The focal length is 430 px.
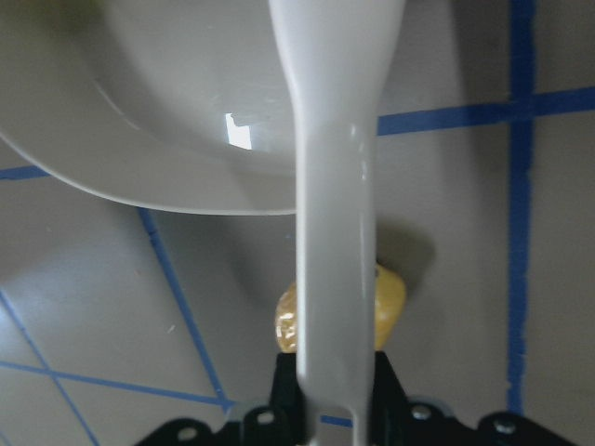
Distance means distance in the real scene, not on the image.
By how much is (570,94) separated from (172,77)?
0.625 ft

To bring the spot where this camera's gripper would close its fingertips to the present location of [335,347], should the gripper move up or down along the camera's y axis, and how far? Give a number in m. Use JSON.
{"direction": "up", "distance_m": 0.024}

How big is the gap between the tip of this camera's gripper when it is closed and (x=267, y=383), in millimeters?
210

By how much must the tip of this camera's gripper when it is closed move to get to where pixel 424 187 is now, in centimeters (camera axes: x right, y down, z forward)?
(5.2, -7.7, 6.3)

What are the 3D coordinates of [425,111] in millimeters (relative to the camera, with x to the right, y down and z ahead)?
(58, -51, 202)

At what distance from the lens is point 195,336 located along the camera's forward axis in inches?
13.83

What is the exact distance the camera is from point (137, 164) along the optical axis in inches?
9.14

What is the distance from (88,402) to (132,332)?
0.169 m

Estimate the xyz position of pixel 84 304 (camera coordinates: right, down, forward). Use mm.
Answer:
(-195, 75, 383)

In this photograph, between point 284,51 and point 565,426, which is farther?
point 565,426

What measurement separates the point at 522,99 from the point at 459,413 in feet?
0.710

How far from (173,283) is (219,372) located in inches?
3.70

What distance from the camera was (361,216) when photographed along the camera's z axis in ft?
0.393

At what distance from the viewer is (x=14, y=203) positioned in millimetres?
343

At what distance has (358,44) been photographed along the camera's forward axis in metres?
0.114

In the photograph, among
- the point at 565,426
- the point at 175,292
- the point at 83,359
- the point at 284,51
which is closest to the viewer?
the point at 284,51

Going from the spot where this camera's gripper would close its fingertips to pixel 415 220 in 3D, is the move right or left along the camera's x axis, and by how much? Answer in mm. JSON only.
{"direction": "right", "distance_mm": 50}

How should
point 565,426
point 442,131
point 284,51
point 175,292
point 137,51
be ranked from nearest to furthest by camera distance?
point 284,51
point 442,131
point 137,51
point 565,426
point 175,292

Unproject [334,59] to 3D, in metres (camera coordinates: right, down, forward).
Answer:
(0.008, -0.043, 0.115)

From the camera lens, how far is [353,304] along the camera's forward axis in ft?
0.400

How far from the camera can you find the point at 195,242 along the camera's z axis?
0.297 metres

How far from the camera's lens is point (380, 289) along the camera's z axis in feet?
0.746

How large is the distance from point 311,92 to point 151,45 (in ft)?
0.482

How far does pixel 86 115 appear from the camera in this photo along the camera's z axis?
234 mm

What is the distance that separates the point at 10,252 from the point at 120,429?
0.240 metres

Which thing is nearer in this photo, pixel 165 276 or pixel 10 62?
pixel 10 62

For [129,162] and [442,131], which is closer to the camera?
[442,131]
